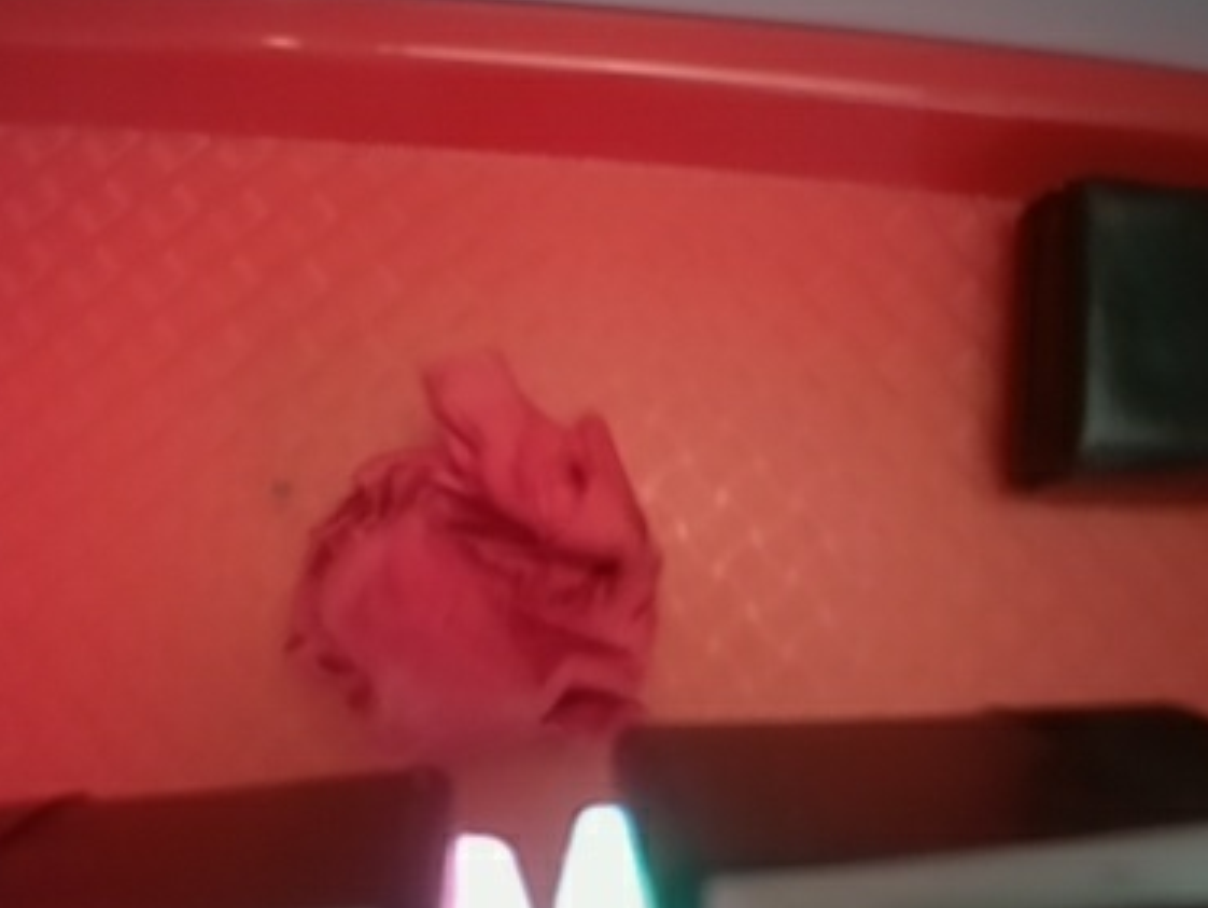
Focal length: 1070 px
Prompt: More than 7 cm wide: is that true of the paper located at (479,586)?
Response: No

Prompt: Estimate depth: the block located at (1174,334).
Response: ~15.5 cm

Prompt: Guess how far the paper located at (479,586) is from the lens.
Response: ~16.7 cm

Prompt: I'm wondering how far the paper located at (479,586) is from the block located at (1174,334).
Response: ~11.1 cm

